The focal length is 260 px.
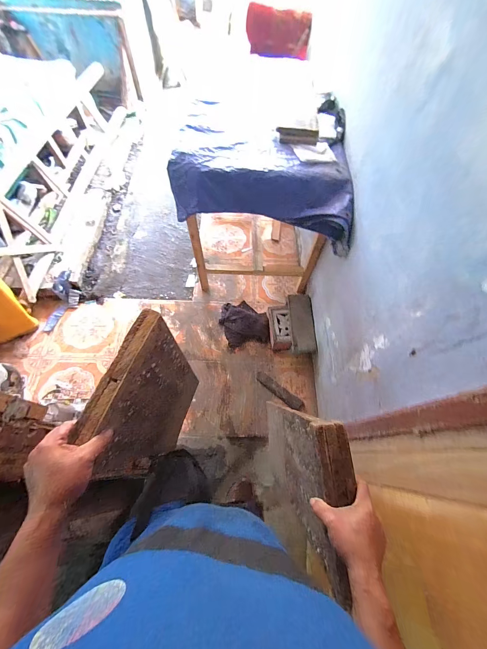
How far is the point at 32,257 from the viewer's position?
5.471 feet

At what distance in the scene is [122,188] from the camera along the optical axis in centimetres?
210.3

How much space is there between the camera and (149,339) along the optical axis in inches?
19.37

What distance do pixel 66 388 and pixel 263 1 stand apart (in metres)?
2.87

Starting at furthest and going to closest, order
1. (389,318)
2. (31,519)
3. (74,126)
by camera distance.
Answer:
(74,126) → (389,318) → (31,519)

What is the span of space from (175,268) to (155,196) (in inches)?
30.74

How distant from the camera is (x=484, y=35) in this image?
1.571 ft

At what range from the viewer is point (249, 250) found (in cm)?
187.3

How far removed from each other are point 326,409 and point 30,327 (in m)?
1.77

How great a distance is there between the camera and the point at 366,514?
428 millimetres

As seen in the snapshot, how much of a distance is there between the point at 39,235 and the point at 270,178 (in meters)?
1.55

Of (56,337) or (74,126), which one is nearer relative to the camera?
(56,337)

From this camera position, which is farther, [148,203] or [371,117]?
[148,203]

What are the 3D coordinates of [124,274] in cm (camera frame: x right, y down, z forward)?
(-83.0, -34.6, 182.1)

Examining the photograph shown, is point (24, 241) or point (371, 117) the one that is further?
point (24, 241)

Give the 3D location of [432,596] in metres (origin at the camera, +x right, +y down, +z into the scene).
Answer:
(0.318, 0.459, 0.440)

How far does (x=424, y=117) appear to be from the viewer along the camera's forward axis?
64.0 centimetres

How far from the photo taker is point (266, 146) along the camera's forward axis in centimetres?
109.0

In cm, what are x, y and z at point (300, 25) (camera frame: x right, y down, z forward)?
(37.8, -199.0, 173.8)

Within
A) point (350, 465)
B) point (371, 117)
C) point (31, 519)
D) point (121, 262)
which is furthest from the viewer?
point (121, 262)

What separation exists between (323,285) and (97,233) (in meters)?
1.62

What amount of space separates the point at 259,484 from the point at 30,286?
1.69 meters

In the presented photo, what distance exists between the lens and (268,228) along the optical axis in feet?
6.26
